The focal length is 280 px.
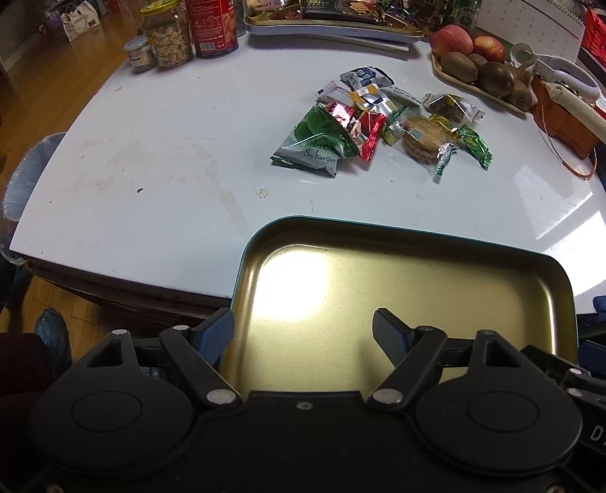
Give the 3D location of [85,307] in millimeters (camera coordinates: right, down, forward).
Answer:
(-499, 137, 482)

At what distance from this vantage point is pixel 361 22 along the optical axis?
333 millimetres

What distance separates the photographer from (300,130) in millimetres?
256

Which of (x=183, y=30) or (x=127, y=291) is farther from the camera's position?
(x=183, y=30)

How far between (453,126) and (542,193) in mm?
160

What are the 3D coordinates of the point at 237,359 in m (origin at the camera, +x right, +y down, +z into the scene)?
(-0.050, 0.082, 0.189)

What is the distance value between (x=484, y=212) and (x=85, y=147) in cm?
51.2

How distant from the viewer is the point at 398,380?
0.066 meters

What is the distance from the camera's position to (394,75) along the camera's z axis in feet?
1.158

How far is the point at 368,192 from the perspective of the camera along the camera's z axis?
0.259m

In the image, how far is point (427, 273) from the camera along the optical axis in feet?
0.724

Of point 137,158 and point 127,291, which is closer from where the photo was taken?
point 127,291

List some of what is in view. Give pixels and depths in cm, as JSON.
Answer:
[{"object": "green pouch", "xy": [316, 142], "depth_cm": 24.6}]

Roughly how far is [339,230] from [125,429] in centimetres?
18.9

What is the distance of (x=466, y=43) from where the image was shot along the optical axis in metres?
0.326

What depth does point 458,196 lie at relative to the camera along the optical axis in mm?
262

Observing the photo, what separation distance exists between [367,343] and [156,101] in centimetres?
39.6

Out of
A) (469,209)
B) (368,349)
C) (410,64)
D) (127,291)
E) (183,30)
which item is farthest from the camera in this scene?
(410,64)
